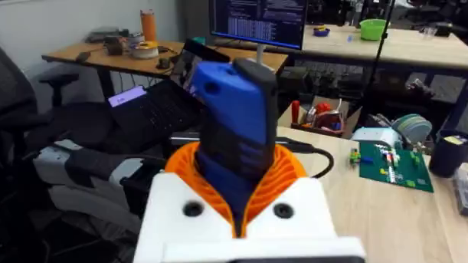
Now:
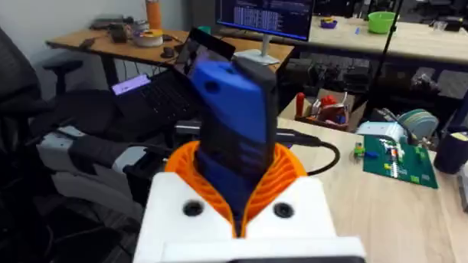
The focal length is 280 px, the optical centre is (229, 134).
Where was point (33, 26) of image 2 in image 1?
[29, 40]
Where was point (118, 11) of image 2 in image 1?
[113, 24]
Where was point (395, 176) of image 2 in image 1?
[391, 181]
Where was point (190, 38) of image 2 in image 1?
[185, 49]
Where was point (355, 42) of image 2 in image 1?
[347, 49]
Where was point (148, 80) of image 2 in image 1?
[144, 92]
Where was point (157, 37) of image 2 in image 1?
[152, 49]
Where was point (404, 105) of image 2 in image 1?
[398, 110]
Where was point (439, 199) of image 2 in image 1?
[435, 203]
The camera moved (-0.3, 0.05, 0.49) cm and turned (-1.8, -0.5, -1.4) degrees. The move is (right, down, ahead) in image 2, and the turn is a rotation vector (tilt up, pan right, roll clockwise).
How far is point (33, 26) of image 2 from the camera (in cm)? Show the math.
Match in image 1: (29, 40)
Lens distortion: small
With the camera's turn undone = (29, 40) rotated by (1.8, 0.5, 1.4) degrees = (33, 26)
Shift in x = 33 - 33 = 0 px, too small to triangulate
Depth by eye: about 180.5 cm
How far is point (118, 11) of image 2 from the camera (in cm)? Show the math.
Match in image 1: (113, 24)
Lens distortion: small
With the camera's turn undone = (113, 24) rotated by (1.8, 0.5, 1.4) degrees = (117, 11)
Shift in x = 117 - 118 = -1 px, too small to triangulate
Depth by eye: about 240.3 cm
